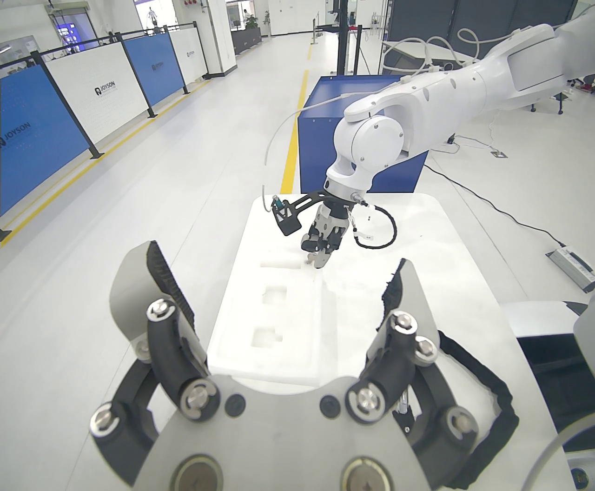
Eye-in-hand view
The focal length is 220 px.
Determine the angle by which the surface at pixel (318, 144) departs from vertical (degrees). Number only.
0
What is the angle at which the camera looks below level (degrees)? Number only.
46
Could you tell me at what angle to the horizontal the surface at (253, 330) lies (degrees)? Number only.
8
